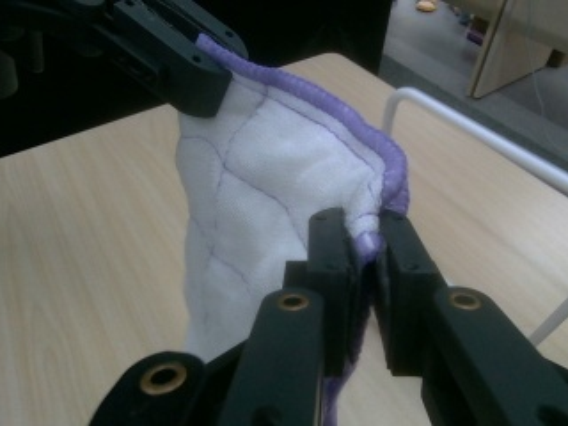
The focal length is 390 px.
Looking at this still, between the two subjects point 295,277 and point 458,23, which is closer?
point 295,277

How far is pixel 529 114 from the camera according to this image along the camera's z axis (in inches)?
63.49

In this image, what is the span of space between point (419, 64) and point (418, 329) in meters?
2.116

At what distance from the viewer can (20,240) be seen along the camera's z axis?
1.354 ft

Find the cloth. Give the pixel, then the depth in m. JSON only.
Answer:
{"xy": [254, 205], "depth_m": 0.120}

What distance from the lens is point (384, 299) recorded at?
77 mm

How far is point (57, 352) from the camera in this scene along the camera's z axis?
0.332m

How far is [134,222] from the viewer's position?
423 mm

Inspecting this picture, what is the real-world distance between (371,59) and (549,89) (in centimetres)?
93.9

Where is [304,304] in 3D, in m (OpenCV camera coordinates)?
(0.004, 0.016, 0.066)

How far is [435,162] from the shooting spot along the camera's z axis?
47.5 centimetres

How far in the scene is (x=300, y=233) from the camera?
0.346ft

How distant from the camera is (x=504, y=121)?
62.06 inches

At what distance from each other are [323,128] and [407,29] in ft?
8.052

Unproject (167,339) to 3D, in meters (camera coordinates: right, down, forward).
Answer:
(-0.097, 0.107, 0.334)

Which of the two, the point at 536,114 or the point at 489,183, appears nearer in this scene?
the point at 489,183

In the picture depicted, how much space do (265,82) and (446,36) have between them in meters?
2.439

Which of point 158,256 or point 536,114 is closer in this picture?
point 158,256
